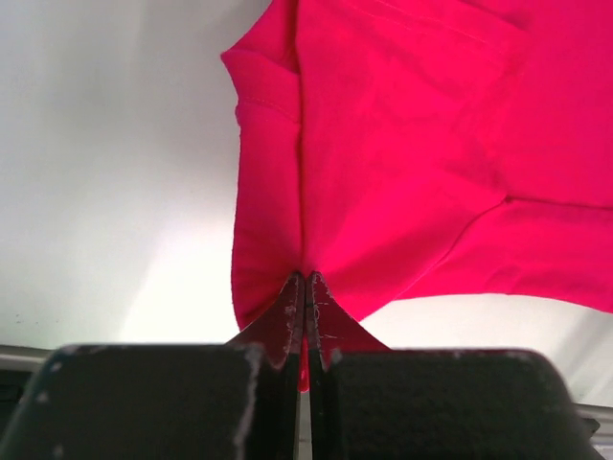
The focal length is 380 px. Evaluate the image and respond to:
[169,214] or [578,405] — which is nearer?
[169,214]

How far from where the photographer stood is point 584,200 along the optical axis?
29.8 centimetres

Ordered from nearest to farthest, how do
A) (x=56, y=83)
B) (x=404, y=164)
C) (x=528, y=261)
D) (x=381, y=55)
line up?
(x=56, y=83) → (x=381, y=55) → (x=404, y=164) → (x=528, y=261)

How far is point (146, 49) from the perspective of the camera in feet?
0.56

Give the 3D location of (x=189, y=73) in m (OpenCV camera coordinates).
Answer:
(-0.058, -0.077, 0.180)

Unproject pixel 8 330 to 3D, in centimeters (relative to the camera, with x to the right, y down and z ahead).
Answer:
(-16.9, 5.4, 20.7)

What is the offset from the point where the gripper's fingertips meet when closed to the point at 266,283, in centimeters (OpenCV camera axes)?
(-1.5, 0.2, -0.5)

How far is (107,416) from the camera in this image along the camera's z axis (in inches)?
1.21

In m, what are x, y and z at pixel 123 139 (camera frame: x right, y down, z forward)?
(-0.092, -0.046, 0.184)

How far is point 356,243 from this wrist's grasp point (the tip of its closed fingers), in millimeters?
76

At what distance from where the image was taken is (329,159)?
0.20 meters

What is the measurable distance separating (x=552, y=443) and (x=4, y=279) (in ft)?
0.80

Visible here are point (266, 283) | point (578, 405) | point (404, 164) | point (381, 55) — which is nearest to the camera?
point (266, 283)

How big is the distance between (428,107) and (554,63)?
0.305 ft

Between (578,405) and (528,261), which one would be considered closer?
(528,261)

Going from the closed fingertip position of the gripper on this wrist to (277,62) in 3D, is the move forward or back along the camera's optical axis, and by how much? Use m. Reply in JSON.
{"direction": "forward", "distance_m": 0.026}

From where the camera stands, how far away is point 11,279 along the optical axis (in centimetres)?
19.6

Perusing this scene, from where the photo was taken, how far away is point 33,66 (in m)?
0.16

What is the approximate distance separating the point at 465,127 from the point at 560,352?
1.142 ft

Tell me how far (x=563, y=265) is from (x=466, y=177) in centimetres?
15.2

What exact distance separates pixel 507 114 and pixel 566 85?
4.6cm

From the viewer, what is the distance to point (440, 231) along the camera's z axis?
25.7 centimetres

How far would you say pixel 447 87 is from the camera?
0.720 feet

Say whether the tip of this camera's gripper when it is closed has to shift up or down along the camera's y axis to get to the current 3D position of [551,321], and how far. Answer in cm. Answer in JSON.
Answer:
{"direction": "down", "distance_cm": 7.7}

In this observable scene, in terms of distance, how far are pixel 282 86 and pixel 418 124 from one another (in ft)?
0.30

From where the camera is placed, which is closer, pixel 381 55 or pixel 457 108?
pixel 381 55

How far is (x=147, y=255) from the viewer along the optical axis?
21.4cm
